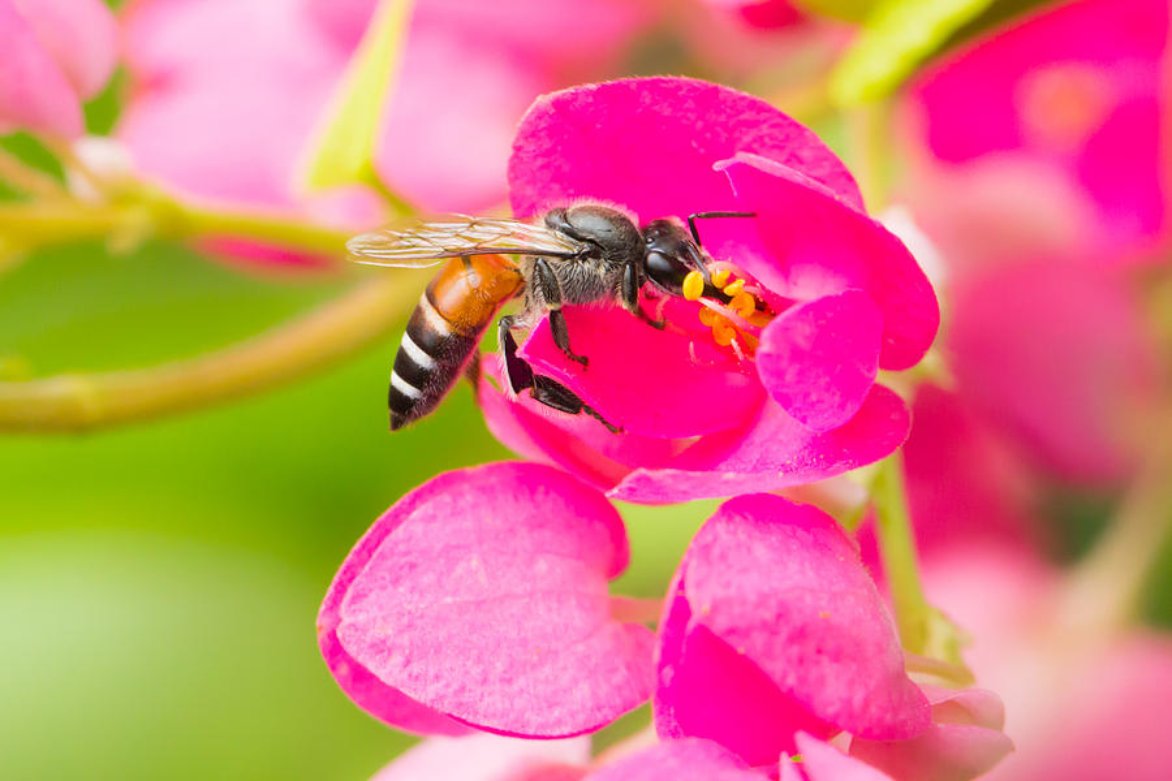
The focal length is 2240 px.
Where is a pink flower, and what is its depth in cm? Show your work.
Location: (784, 270)
Edge pixels: (624, 82), (800, 480)
Size in the image = √((800 - 624)² + (480 - 82)²) = 435 px
Physical size ≈ 1.1 cm
Depth = focal length · physical size / size in the image = 2240 · 1.1 / 435 = 5.7 cm
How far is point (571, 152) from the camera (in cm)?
5.5
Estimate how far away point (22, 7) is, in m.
0.065
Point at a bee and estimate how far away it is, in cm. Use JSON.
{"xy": [534, 277], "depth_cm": 6.2}
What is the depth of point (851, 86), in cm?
6.6
